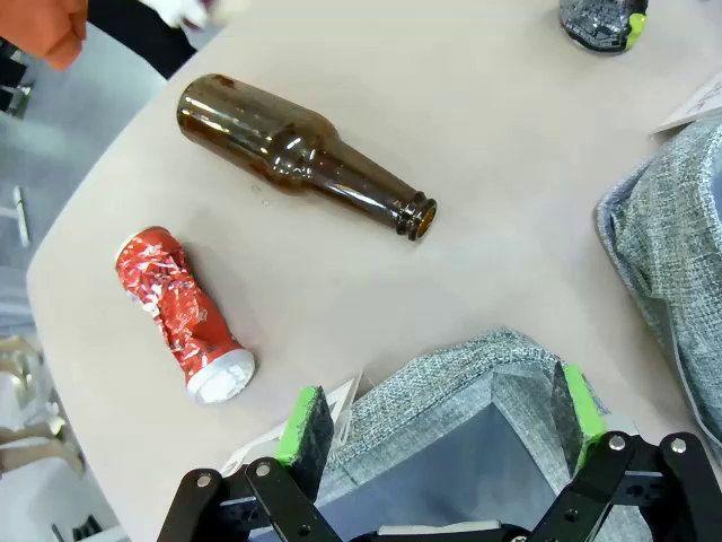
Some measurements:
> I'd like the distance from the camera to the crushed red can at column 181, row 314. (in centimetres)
24.5 centimetres
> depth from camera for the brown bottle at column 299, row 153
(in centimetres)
22.1 centimetres
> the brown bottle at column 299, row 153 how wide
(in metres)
0.047 metres
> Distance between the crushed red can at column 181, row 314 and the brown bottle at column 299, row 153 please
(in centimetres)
12.6 centimetres
